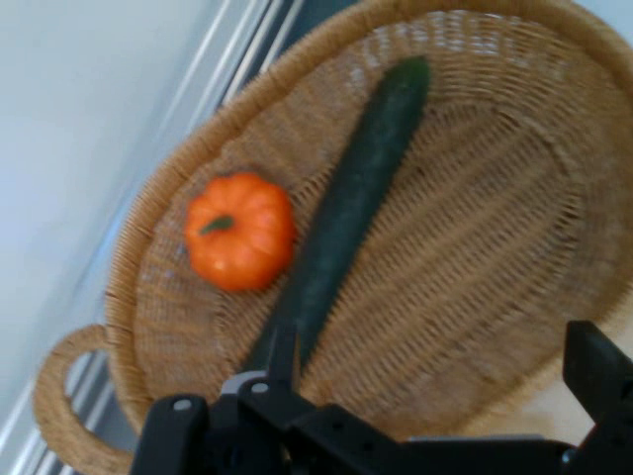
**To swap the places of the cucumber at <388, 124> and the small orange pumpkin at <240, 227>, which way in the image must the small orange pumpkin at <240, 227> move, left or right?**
right

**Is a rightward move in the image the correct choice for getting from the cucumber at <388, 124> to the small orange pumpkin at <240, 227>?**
no

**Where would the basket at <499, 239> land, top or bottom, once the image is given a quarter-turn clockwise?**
bottom

